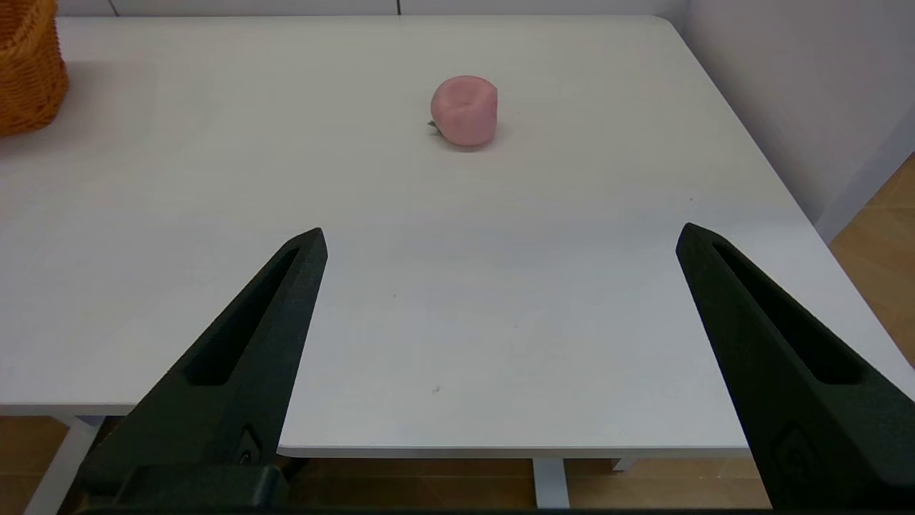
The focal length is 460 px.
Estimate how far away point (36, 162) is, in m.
0.42
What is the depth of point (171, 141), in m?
0.44
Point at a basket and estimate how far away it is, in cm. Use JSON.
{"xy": [33, 72], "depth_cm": 44.2}
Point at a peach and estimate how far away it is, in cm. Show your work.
Location: (465, 99)
Endpoints: (464, 76), (464, 145)
Apparent size = 145 - 76 = 69 px
True size: about 6.6 cm
Distance from the camera = focal length * true size / apparent size = 460 * 6.6 / 69 = 44.0 cm
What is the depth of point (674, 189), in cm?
39.0
